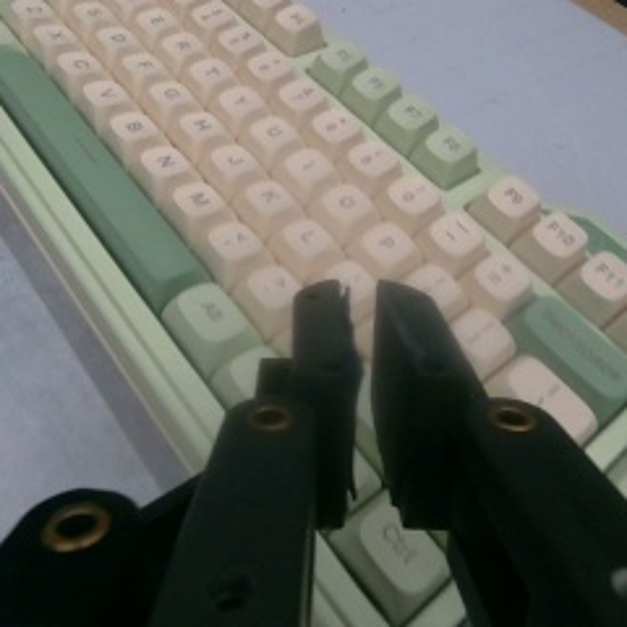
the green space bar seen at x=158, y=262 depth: 6.0 inches
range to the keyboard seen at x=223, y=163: 7.0 inches
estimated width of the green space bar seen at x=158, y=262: 0.7 inches
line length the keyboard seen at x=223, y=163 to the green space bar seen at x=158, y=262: 1.7 inches
